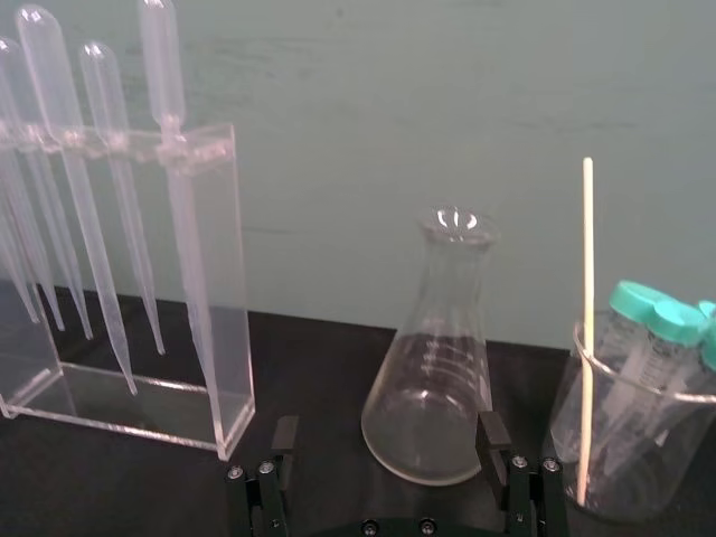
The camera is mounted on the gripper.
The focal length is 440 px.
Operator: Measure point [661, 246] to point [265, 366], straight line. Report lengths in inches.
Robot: 20.9 inches
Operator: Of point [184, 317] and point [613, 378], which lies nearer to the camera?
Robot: point [613, 378]
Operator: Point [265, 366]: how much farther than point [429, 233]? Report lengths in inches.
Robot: 4.9 inches
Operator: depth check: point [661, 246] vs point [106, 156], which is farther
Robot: point [661, 246]
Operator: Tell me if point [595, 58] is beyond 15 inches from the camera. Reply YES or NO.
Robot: YES
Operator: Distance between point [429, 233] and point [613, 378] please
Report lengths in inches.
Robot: 4.4 inches
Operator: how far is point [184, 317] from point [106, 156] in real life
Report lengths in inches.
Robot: 8.7 inches
